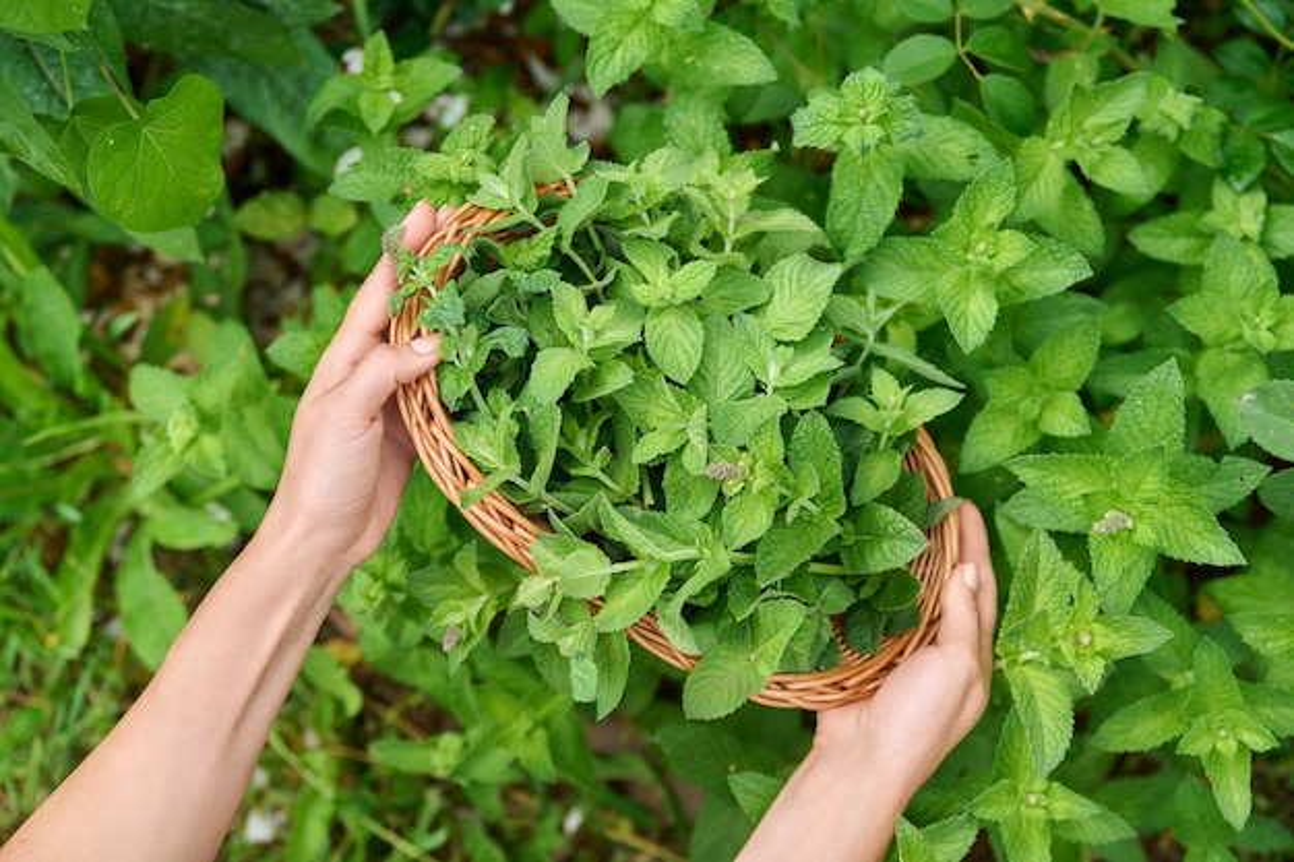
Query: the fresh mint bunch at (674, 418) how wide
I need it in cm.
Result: 24.6cm
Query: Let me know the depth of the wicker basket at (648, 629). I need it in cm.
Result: 97.3cm
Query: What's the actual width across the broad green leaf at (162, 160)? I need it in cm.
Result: 8.0cm
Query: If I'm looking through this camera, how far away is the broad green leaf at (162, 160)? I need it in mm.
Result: 986mm
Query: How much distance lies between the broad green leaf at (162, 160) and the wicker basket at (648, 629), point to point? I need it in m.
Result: 0.327m
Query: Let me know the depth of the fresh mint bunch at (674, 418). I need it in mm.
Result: 940mm
